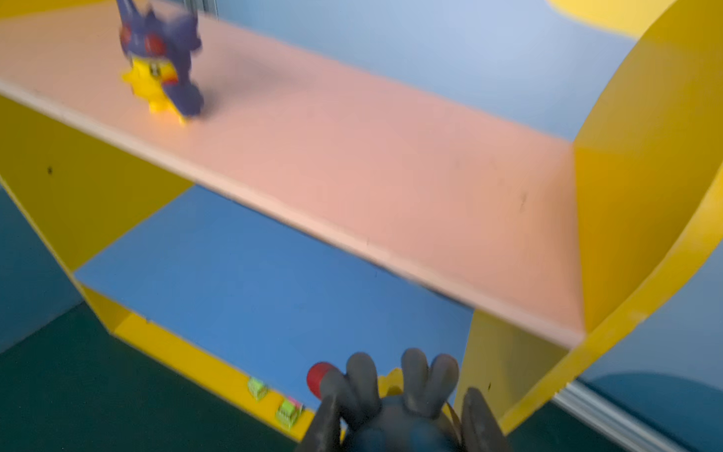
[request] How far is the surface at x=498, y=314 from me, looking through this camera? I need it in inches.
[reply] 6 in
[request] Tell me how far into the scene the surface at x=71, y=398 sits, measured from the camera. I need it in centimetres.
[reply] 50 cm
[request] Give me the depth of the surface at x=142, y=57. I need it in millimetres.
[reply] 185 mm
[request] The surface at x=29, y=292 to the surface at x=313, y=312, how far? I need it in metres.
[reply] 0.42 m
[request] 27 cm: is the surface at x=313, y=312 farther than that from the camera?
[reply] yes
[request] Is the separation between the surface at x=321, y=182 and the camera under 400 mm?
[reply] yes
